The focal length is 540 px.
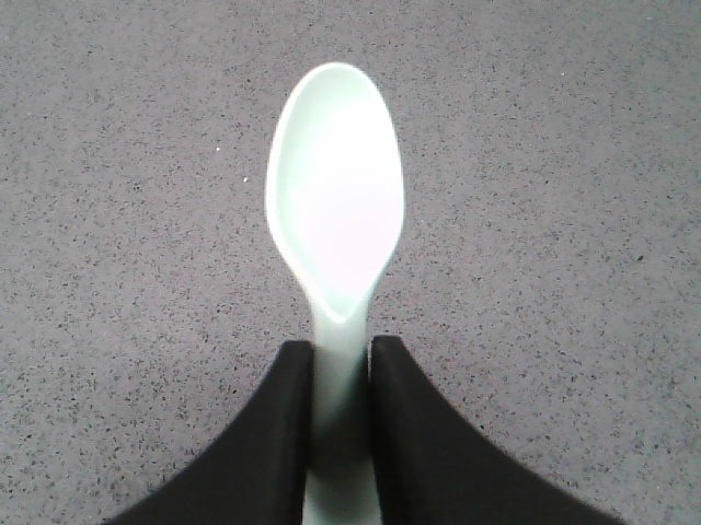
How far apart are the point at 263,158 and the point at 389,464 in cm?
37.4

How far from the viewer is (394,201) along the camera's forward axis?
13.3cm

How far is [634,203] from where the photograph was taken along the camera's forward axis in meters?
0.442

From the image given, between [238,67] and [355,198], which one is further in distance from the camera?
[238,67]

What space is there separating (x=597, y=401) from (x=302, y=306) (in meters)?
0.208

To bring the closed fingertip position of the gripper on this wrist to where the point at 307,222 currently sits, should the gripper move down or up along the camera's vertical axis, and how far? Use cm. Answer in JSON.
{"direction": "up", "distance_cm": 3.4}

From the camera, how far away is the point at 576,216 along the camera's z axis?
1.422 ft

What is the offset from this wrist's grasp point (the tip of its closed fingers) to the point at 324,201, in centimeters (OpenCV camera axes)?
(-0.3, -3.9, 0.8)

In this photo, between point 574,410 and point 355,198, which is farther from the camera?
point 574,410

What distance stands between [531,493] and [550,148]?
44.6 centimetres

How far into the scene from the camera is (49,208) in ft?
1.349

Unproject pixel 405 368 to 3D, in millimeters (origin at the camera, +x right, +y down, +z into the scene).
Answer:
(13, 25, 103)

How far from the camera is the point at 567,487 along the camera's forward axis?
1.103ft

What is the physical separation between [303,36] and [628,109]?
306mm

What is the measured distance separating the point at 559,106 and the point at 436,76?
113mm

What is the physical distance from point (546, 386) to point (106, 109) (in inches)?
16.01

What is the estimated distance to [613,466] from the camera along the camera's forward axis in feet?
1.126

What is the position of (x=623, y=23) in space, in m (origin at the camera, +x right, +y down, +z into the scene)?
(0.289, -0.218, 0.550)

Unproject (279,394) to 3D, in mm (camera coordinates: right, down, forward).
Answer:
(-10, 26, 91)

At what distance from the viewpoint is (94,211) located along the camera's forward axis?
0.412m

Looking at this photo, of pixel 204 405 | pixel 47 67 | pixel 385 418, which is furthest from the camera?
pixel 47 67

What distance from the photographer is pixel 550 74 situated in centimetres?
51.0

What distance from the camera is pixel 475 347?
1.234 ft

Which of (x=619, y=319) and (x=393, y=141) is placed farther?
(x=619, y=319)

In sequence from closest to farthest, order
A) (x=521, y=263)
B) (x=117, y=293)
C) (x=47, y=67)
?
1. (x=117, y=293)
2. (x=521, y=263)
3. (x=47, y=67)

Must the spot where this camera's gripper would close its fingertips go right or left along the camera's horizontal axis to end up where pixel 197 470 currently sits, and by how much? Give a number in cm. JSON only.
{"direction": "left", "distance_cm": 1.8}

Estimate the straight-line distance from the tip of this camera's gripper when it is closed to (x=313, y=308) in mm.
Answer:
15
